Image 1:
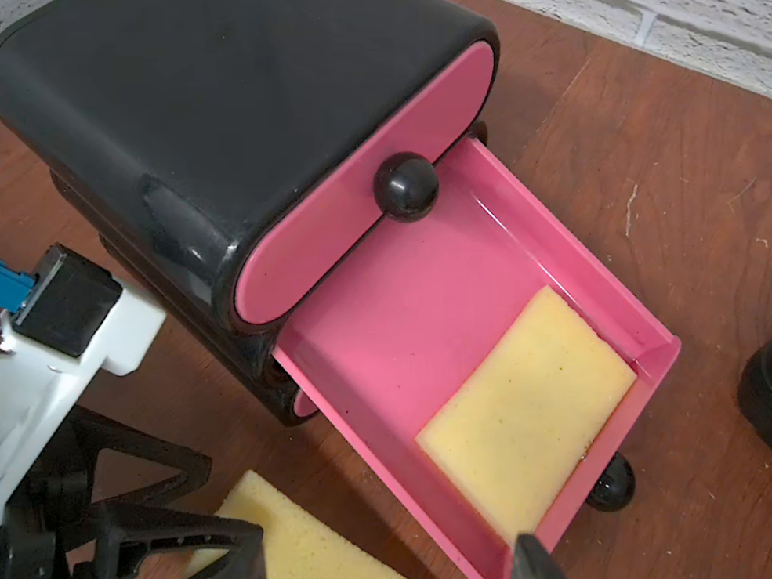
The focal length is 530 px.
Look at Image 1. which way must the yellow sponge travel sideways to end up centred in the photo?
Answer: left
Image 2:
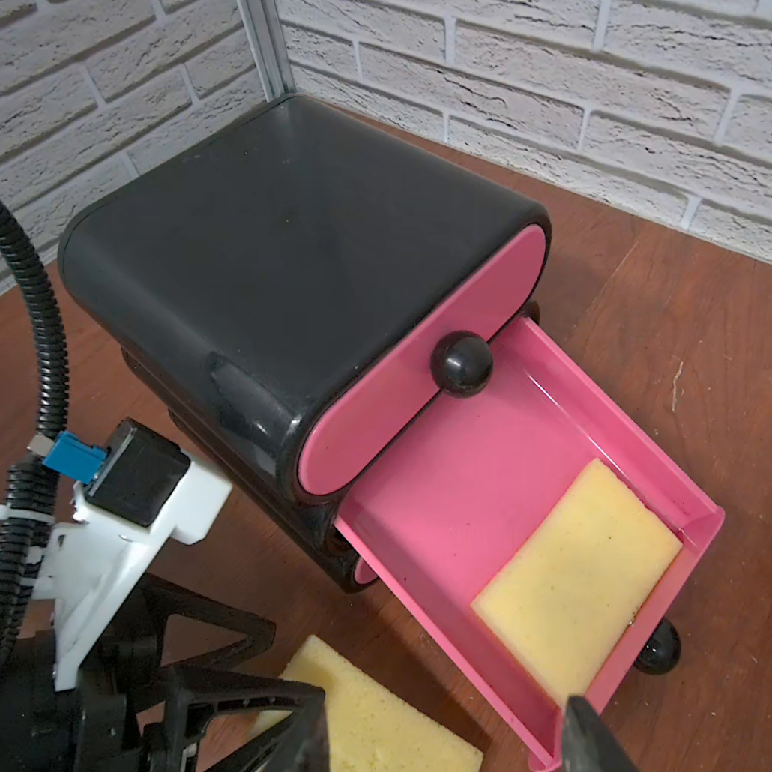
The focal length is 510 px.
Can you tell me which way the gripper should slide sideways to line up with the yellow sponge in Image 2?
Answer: right
